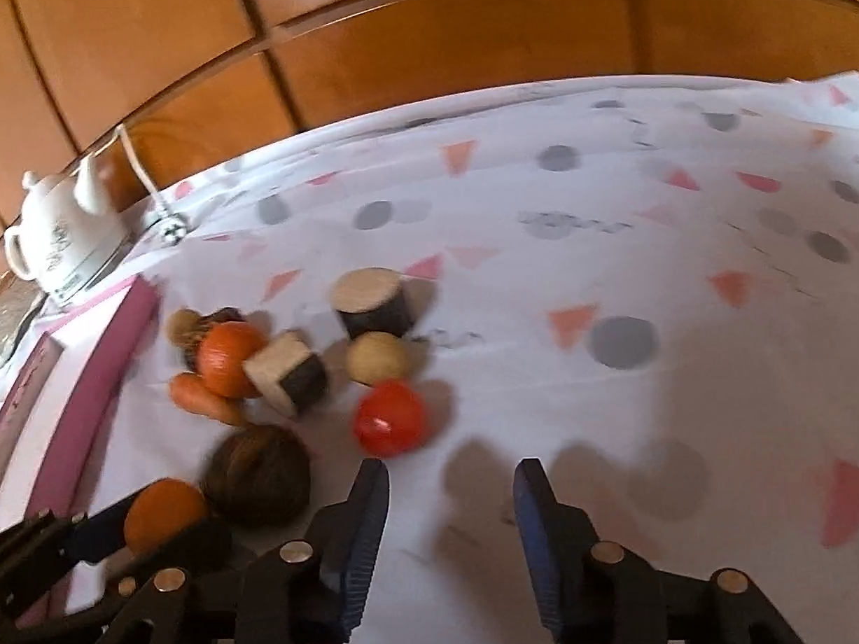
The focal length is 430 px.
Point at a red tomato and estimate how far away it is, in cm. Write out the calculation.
Position in the image: (390, 421)
Edges: (354, 430), (424, 405)
Apparent size = √((424 - 354)² + (430 - 405)²) = 74 px
Real size ≈ 2.8 cm
Distance from the camera = focal length × real size / apparent size = 430 × 2.8 / 74 = 16.3 cm
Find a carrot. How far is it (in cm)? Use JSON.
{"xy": [188, 392], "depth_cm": 19.1}
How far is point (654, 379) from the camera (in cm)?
15.5
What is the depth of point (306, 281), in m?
0.261
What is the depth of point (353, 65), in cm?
37.1
